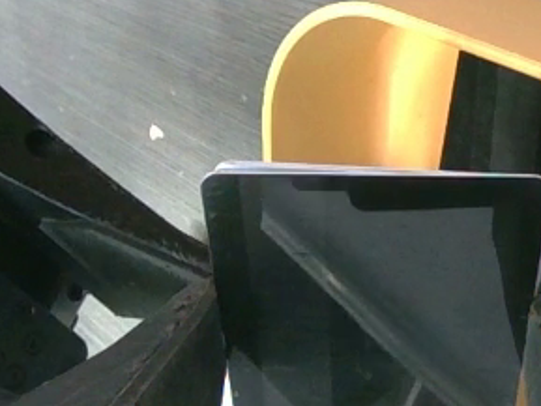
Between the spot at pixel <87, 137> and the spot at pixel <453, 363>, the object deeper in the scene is the spot at pixel <87, 137>.
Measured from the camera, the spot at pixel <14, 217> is 0.210 meters away.
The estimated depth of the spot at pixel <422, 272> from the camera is 0.133 meters.
